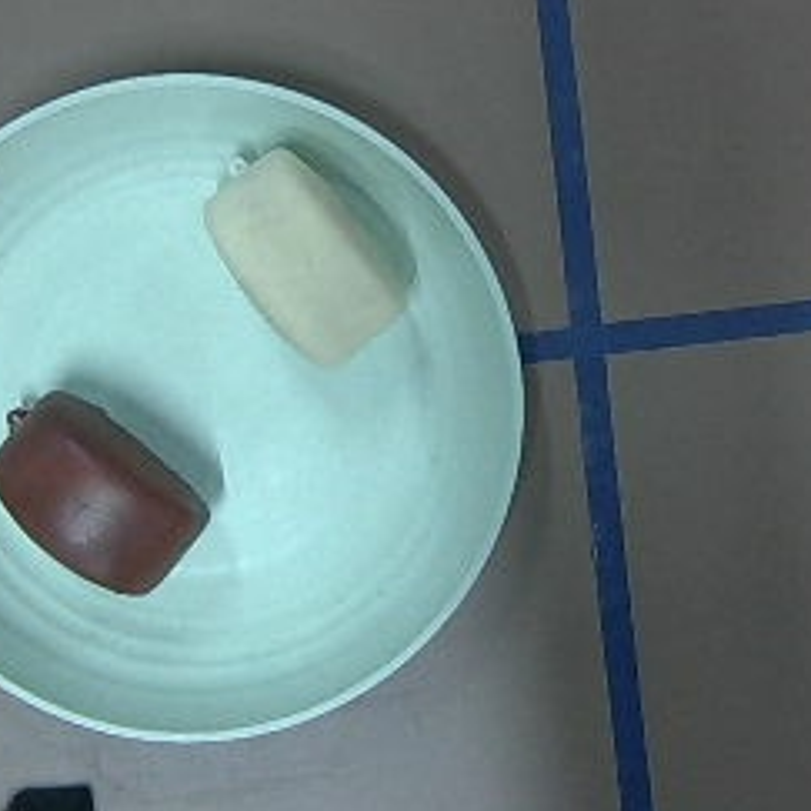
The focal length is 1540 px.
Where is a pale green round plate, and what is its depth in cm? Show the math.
Position in the image: (55, 265)
Endpoints: (40, 112), (336, 703)
Apparent size = sqrt((336 - 40)**2 + (703 - 112)**2) = 661 px
Real size ~ 20.1 cm
Depth = focal length * real size / apparent size = 1540 * 20.1 / 661 = 46.8 cm
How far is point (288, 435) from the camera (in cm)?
48.7
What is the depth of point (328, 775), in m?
0.494
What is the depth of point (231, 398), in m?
0.486
